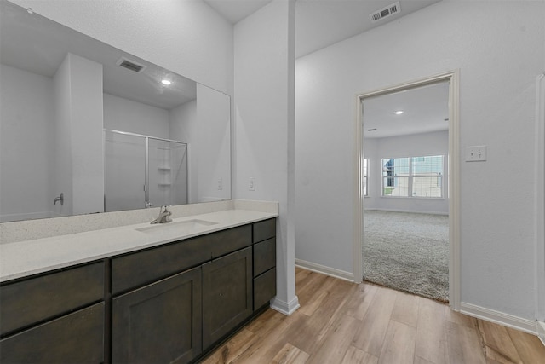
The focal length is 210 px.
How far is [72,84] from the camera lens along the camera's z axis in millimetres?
1292

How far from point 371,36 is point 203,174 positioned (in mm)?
2304

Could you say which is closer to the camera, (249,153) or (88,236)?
(88,236)

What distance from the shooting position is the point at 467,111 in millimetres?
1825

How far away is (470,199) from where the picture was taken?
182 cm

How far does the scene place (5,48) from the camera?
1081 mm

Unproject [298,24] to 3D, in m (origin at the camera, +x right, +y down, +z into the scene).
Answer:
(0.28, -1.69, 2.30)

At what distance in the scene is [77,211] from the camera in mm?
1293

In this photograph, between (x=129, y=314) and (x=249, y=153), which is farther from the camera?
(x=249, y=153)

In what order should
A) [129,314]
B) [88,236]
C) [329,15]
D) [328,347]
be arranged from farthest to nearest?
1. [329,15]
2. [328,347]
3. [88,236]
4. [129,314]

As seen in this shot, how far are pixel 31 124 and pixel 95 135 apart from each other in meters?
0.28

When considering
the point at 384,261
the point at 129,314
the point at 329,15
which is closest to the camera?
the point at 129,314

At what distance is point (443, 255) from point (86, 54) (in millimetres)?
4512

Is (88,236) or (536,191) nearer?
(88,236)

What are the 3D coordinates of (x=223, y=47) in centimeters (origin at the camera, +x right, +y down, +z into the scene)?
(-49, -135, 216)

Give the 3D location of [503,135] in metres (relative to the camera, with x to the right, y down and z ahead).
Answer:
(1.82, -0.36, 1.69)

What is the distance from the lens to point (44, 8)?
46.3 inches

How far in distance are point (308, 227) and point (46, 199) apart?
2.37 meters

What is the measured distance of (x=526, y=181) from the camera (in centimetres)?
162

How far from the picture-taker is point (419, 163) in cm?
752

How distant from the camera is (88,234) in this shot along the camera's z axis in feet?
4.08

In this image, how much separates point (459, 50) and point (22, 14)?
3.02m

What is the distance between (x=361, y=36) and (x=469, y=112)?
1361 mm
